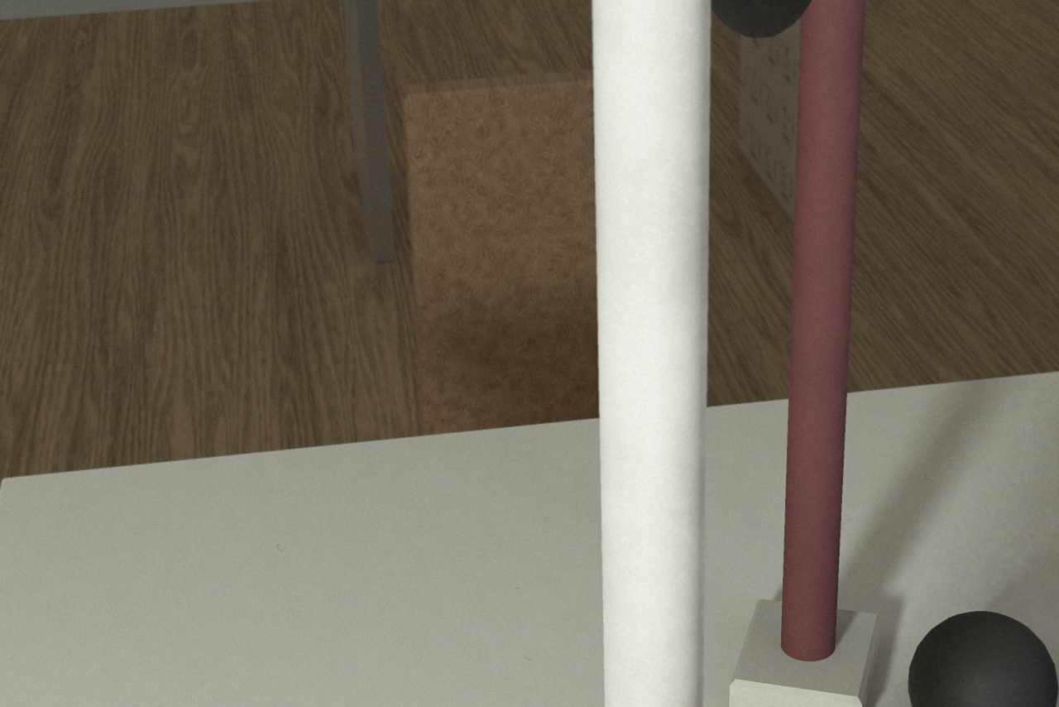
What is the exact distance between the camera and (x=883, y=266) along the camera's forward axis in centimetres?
326.1

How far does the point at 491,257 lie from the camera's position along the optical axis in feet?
6.669

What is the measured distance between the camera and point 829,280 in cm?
70.4

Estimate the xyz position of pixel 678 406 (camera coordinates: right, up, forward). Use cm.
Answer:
(3.3, -1.2, 42.5)

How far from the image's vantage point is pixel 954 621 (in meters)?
0.734

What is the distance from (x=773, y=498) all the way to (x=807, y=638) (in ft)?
0.517

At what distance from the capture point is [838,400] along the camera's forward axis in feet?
2.389

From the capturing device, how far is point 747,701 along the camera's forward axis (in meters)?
0.771

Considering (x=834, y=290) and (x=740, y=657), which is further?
(x=740, y=657)

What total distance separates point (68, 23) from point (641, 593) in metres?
4.556

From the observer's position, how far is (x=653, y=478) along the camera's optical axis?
432 mm

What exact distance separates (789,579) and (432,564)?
189 millimetres

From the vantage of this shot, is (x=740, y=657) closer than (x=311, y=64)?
Yes

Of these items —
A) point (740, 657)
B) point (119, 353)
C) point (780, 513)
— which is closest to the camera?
point (740, 657)

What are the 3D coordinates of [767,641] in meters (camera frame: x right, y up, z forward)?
(0.099, -0.120, 0.793)

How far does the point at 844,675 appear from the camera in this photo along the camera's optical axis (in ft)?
2.526

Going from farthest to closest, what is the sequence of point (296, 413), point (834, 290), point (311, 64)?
point (311, 64), point (296, 413), point (834, 290)

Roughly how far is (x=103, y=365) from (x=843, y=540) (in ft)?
7.479

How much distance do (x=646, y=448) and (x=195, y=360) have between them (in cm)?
265.1

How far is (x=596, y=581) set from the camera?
86.5 cm

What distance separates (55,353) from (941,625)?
2.502 meters

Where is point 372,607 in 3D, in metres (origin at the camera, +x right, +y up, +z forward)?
(-0.070, -0.113, 0.852)

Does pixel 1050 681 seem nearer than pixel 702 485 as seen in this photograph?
No
